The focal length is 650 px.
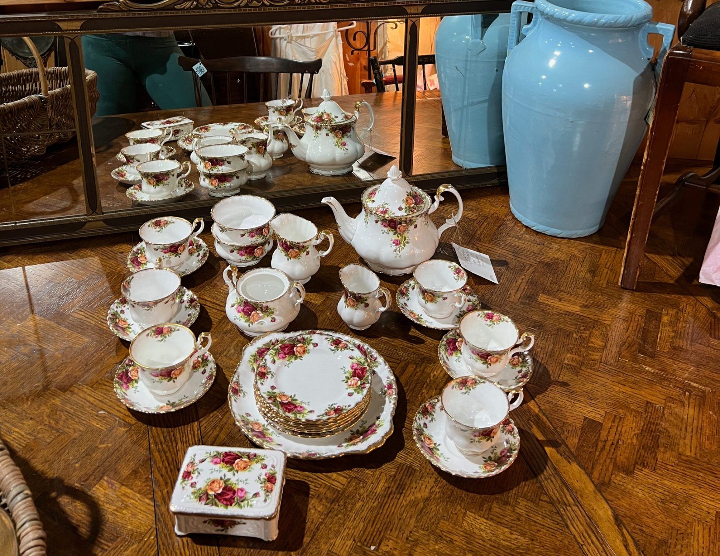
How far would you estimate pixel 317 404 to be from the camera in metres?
1.14

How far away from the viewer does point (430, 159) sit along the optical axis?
2053mm

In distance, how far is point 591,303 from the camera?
5.23 ft

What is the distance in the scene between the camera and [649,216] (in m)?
1.56

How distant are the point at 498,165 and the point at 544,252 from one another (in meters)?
0.43

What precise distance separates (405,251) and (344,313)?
238mm

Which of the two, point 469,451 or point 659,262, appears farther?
point 659,262

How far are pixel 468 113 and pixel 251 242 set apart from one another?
2.71 feet

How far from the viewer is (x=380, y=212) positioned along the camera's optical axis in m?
1.53

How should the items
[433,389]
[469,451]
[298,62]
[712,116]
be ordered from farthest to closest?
[712,116], [298,62], [433,389], [469,451]

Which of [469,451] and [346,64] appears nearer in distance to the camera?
[469,451]

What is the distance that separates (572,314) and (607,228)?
1.61 feet

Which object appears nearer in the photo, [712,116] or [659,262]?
[659,262]

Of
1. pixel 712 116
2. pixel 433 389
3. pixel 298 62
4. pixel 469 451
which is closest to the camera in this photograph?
pixel 469 451

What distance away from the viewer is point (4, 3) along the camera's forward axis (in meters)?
1.51

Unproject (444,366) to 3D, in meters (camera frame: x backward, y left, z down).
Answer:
(-1.32, -0.17, 0.18)

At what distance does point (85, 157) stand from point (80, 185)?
0.29ft

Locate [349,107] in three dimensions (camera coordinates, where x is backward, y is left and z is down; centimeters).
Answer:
(-191, 3, -50)

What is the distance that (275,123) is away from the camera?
1923mm

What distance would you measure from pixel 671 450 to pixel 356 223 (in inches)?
33.3

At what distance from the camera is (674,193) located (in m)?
1.80

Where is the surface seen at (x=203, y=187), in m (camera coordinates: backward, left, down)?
(-1.88, 0.45, -0.26)

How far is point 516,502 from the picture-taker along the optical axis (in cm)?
108
